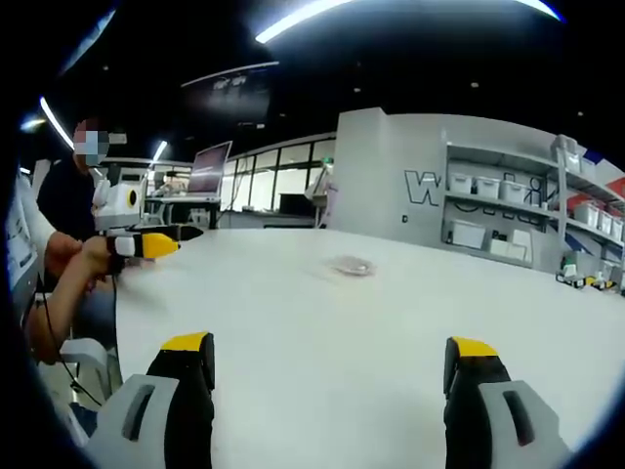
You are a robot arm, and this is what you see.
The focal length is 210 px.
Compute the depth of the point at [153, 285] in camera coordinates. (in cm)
about 21 centimeters
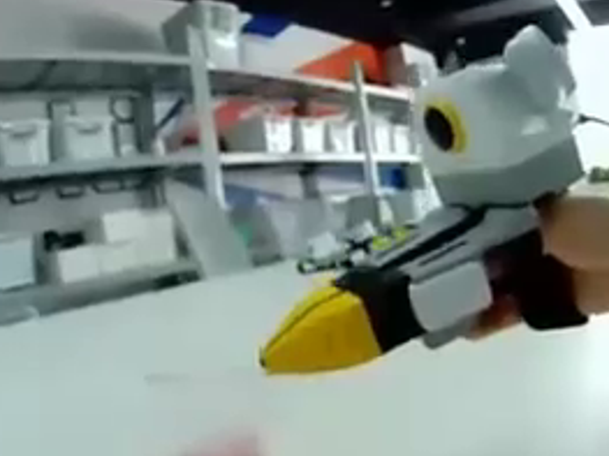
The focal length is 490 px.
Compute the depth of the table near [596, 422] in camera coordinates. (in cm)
about 30 centimeters
